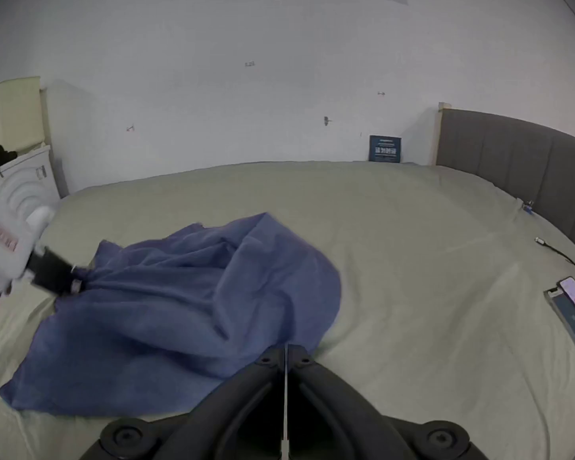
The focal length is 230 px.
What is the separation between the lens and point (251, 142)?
3.273 ft

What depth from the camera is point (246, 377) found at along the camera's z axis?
2.83 inches

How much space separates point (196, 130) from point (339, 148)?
27.11 inches

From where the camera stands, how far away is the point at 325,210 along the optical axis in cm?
45.5

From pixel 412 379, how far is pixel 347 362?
65 mm

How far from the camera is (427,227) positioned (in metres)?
0.380

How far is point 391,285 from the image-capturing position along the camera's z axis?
25.8 cm

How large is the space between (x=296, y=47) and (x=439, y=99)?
0.763 metres

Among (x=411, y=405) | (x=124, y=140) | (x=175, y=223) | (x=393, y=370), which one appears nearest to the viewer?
(x=411, y=405)

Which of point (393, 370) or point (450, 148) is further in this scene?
point (450, 148)

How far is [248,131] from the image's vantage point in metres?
0.974

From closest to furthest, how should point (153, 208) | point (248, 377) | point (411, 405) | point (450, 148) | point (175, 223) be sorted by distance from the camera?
point (248, 377) < point (411, 405) < point (175, 223) < point (153, 208) < point (450, 148)

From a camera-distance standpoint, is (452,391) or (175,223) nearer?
(452,391)

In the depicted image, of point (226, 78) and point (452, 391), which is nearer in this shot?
point (452, 391)

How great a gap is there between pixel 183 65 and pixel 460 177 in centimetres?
127.8

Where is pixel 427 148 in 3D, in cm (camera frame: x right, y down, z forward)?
(74.5, -44.7, 101.1)

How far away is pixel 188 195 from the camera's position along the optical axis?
0.600m

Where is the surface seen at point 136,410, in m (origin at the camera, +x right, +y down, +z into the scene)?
(-0.123, 0.142, 0.113)

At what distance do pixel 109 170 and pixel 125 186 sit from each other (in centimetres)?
32.6

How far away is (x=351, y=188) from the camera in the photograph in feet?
1.907

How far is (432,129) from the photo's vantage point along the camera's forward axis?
95.7cm

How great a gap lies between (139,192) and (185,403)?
30.94 inches

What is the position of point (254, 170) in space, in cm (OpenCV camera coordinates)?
(-12.3, -22.8, 83.7)
